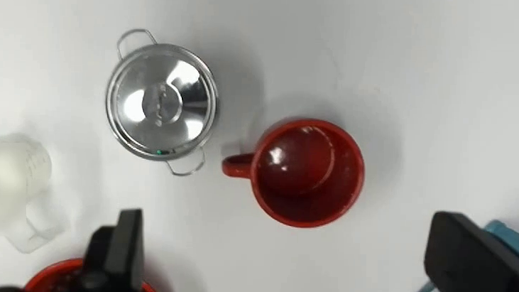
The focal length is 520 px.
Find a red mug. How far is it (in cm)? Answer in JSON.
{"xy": [307, 172], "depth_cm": 50.0}
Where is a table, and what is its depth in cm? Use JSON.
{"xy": [369, 20], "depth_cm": 47.1}
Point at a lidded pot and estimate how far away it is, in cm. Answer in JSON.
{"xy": [162, 104], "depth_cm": 44.1}
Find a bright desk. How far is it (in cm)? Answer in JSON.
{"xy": [412, 20], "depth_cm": 46.7}
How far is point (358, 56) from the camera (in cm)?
47.8
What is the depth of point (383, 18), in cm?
46.9
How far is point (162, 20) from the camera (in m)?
0.491
